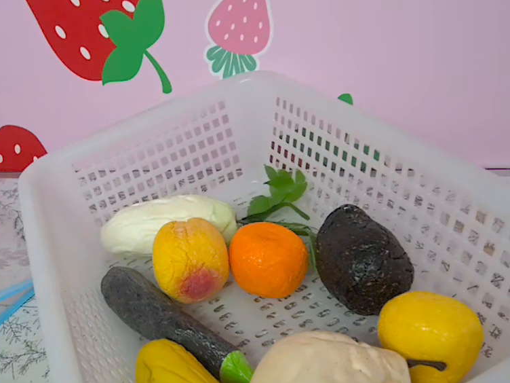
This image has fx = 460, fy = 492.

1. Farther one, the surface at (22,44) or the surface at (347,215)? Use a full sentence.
In terms of distance to the camera, between the surface at (22,44) and the surface at (347,215) the larger belongs to the surface at (22,44).
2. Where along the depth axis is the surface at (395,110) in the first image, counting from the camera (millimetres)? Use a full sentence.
From the lens, the surface at (395,110) in the first image is about 501 millimetres away.
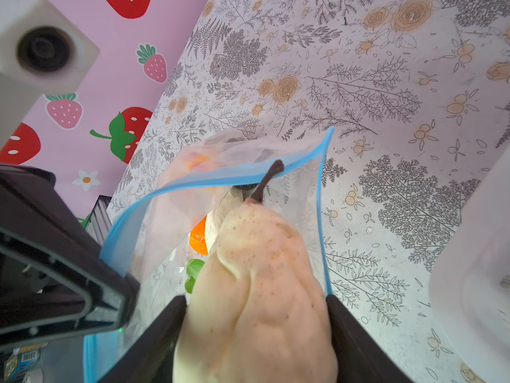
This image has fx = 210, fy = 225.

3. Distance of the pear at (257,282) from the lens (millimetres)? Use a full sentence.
The z-distance from the camera to the pear at (257,282) is 72 millimetres.
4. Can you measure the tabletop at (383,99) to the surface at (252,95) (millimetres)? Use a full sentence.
The estimated distance from the surface at (252,95) to the tabletop at (383,99) is 212 millimetres.
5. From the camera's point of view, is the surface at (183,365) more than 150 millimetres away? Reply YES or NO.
NO.
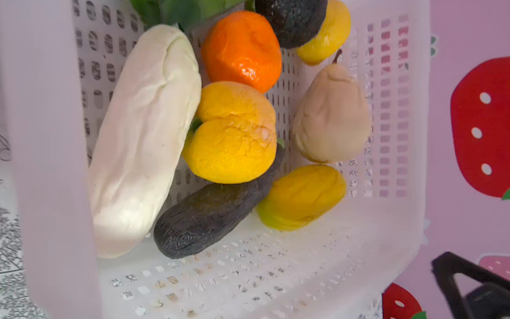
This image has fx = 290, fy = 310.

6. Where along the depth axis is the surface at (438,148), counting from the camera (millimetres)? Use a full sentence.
Looking through the camera, the surface at (438,148) is about 539 millimetres away.
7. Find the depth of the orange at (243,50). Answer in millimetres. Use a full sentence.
The orange at (243,50) appears at a camera distance of 210 millimetres.
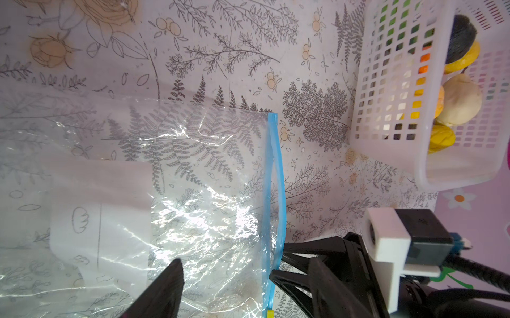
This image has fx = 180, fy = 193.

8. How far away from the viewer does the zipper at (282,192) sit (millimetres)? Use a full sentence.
The depth of the zipper at (282,192) is 228 millimetres.
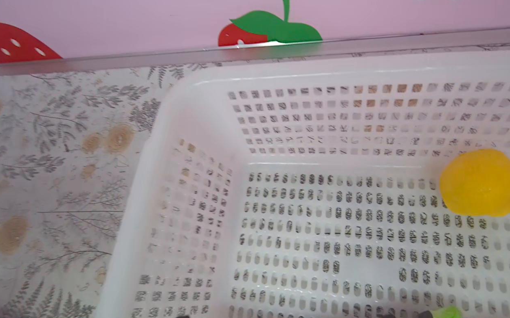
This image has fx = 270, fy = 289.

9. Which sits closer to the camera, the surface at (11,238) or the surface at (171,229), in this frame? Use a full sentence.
Between the surface at (11,238) and the surface at (171,229), the lens is nearest to the surface at (171,229).
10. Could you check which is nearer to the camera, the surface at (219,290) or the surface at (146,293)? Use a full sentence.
In the depth comparison of the surface at (219,290) and the surface at (146,293), the closer one is the surface at (146,293).
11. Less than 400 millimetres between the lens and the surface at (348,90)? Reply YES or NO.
YES.
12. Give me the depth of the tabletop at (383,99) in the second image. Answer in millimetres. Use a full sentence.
From where the picture was taken, the tabletop at (383,99) in the second image is about 257 millimetres away.
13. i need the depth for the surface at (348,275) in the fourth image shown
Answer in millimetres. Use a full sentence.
The image puts the surface at (348,275) in the fourth image shown at a depth of 184 millimetres.
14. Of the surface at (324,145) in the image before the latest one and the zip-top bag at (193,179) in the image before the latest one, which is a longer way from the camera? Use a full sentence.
Depth comparison of the surface at (324,145) in the image before the latest one and the zip-top bag at (193,179) in the image before the latest one: the farther is the surface at (324,145) in the image before the latest one.
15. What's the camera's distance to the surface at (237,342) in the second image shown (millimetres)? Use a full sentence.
The surface at (237,342) in the second image shown appears at a camera distance of 67 millimetres.
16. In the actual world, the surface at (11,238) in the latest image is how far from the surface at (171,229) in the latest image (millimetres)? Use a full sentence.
From the surface at (11,238) in the latest image to the surface at (171,229) in the latest image it is 286 millimetres.
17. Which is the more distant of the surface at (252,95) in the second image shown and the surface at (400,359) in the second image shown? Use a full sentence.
Comparing how far the surface at (252,95) in the second image shown and the surface at (400,359) in the second image shown are from the camera, the farther is the surface at (252,95) in the second image shown.
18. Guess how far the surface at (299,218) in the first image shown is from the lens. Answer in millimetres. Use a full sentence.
Relative to the camera, the surface at (299,218) in the first image shown sits at a depth of 437 millimetres.
